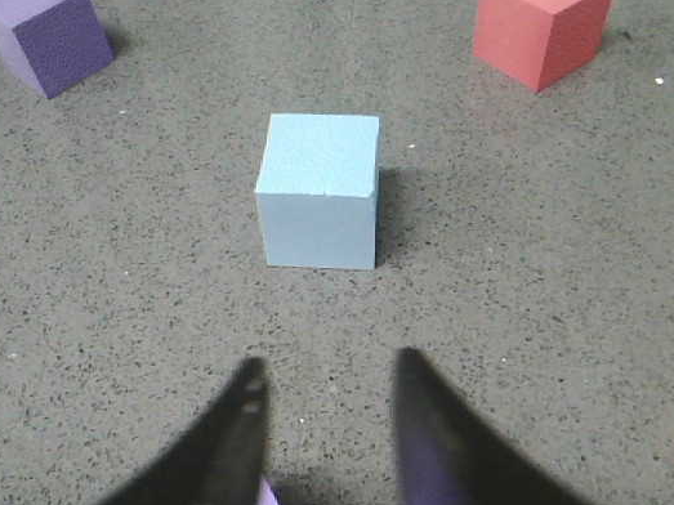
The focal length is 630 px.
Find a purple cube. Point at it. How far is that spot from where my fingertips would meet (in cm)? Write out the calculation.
Where the fingertips would meet: at (346, 401), depth: about 11.7 cm
Purple cube: at (40, 22), depth: about 43.1 cm
Ahead = object depth - fingertip depth = 43.1 - 11.7 = 31.4 cm
Right of the fingertips: about -19.8 cm
Down from the fingertips: about -17.0 cm
Straight-line distance = sqrt(ahead^2 + right^2 + down^2) = sqrt(31.4^2 + (-19.8)^2 + (-17.0)^2) = 40.8 cm
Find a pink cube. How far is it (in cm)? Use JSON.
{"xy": [544, 4], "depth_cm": 39.5}
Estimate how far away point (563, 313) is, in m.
0.323
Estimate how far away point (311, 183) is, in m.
0.309
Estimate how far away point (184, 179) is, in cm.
40.3
